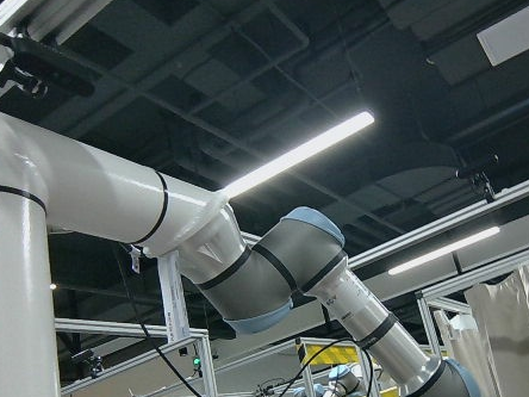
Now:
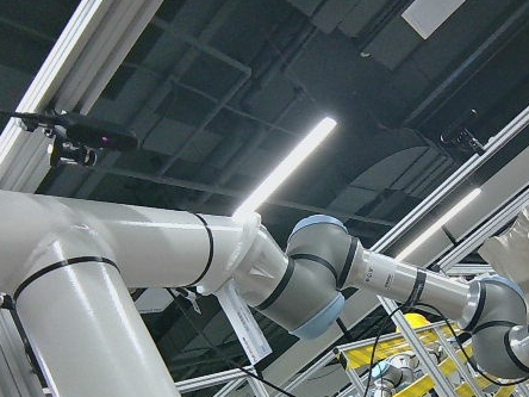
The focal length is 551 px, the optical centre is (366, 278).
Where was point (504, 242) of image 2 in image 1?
[492, 293]
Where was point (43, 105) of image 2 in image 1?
[16, 20]
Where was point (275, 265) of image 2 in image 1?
[228, 251]
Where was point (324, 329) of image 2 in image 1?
[261, 329]
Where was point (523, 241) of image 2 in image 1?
[511, 298]
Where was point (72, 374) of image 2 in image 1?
out of view
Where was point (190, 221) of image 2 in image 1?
[149, 180]
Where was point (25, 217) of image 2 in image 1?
out of view
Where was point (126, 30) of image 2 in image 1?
out of view
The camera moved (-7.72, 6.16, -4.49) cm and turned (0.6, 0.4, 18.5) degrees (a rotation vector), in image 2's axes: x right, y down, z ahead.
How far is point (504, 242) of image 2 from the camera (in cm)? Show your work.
Same point in image 1: (492, 293)
Lens distortion: small
With the camera's turn undone = (492, 293) rotated by (-0.6, -0.4, -18.5) degrees = (487, 259)
Disparity in x = 487 - 504 = -17 px
Pixels from centre = 487 - 366 = 121 px
Depth = (focal length * move right - pixels from centre * move ahead) / disparity = (551 * (-7.72) - 121 * (-4.49)) / (-17) = (-4253.72 - (-543.29)) / (-17) = -3710.43 / (-17) = 218.3 cm
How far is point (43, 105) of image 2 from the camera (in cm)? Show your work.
Same point in image 1: (16, 20)
Lens distortion: small
With the camera's turn undone = (16, 20) rotated by (-0.6, -0.4, -18.5) degrees = (-51, 151)
Disparity in x = -51 - 43 = -94 px
Pixels from centre = -51 - 366 = -417 px
Depth = (focal length * move right - pixels from centre * move ahead) / disparity = (551 * (-7.72) - (-417) * (-4.49)) / (-94) = (-4253.72 - 1872.33) / (-94) = -6126.05 / (-94) = 65.2 cm
